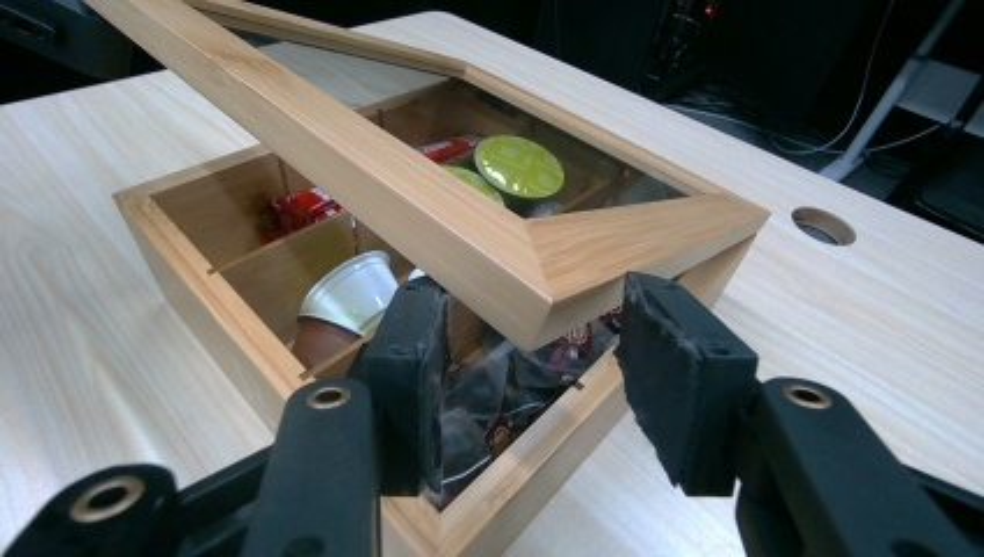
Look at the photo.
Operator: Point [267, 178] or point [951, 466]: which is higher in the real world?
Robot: Of point [267, 178] and point [951, 466], point [267, 178] is higher.
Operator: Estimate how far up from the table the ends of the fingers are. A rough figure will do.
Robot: The fingertips are 15 cm off the table.
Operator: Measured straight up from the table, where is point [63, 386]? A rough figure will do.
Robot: Measured up from the table, point [63, 386] is at 0 cm.
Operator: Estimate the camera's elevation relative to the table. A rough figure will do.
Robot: The camera is 23 cm above the table.
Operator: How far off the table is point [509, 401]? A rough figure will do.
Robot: Measured up from the table, point [509, 401] is at 3 cm.
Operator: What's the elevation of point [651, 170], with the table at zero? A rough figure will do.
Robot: Point [651, 170] is 8 cm above the table.
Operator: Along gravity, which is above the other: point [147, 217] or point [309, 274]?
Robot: The one that's higher is point [147, 217].
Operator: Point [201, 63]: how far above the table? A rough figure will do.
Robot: Point [201, 63] is 16 cm above the table.
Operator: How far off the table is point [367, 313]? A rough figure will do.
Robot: Point [367, 313] is 5 cm above the table.
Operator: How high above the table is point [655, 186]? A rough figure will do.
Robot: Measured up from the table, point [655, 186] is at 8 cm.
